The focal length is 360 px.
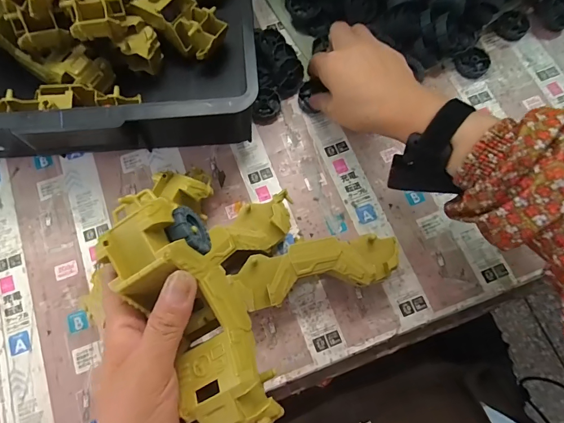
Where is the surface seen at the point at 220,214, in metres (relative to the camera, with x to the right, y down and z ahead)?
(-0.068, 0.003, 0.401)

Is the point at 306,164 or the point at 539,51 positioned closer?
the point at 306,164

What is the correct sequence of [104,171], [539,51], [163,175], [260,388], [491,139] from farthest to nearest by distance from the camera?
[539,51] > [104,171] > [163,175] > [491,139] > [260,388]

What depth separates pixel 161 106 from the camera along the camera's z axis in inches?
12.72

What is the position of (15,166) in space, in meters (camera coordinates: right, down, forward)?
(-0.308, -0.052, 0.405)

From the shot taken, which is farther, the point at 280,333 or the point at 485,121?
the point at 280,333

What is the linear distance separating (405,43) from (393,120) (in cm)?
18.8

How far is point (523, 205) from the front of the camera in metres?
0.269

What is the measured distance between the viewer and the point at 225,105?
1.069 ft

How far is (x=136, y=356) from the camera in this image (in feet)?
0.682

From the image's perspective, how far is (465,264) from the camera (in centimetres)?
39.3

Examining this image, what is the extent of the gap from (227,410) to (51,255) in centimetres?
28.0

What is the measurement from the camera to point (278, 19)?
47.8cm

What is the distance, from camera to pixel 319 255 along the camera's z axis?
33.8cm

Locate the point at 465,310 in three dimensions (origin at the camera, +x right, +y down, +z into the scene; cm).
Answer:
(18.8, 10.2, 39.0)

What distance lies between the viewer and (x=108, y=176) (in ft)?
1.336

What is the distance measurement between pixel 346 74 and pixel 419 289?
0.227 m

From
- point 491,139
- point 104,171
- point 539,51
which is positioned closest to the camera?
point 491,139

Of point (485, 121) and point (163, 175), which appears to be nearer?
point (485, 121)

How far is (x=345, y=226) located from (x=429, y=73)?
22.8 cm

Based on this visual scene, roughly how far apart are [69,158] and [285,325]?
309mm

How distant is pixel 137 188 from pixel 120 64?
153mm

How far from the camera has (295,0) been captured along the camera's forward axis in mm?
459
